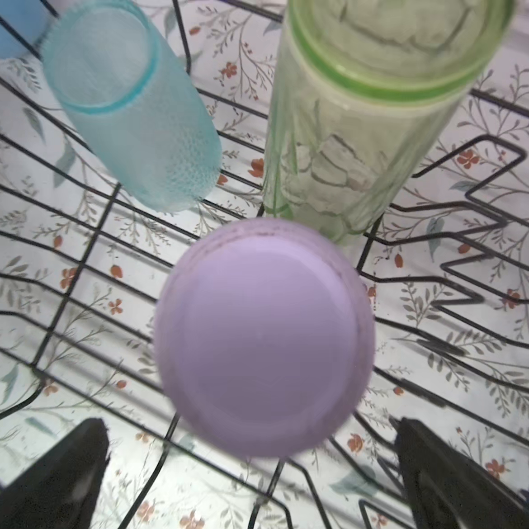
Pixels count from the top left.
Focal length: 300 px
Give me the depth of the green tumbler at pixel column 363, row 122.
8.9 cm

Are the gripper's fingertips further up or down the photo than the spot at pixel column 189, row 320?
Down

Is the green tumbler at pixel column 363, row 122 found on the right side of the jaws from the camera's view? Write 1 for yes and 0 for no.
1

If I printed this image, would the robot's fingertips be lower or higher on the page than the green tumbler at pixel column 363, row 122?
Lower

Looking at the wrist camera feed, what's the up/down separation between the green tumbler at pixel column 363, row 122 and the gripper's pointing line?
Up: 8.2 cm

